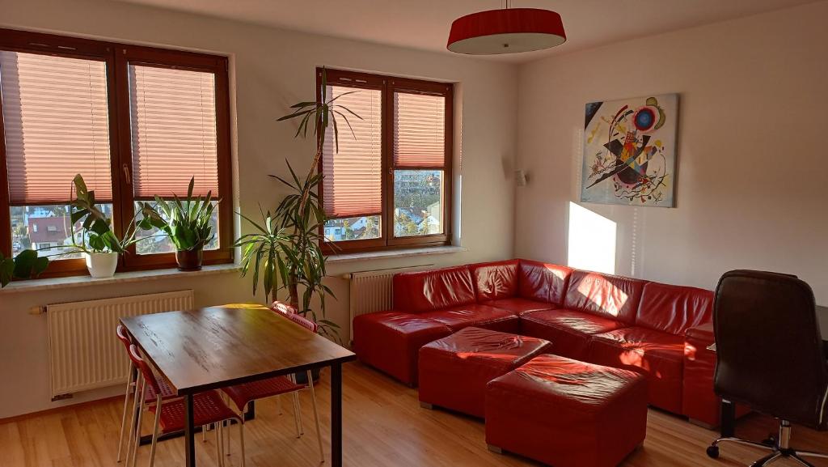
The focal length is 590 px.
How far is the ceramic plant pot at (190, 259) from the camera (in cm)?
454.7
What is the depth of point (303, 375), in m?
4.617
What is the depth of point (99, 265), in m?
4.195
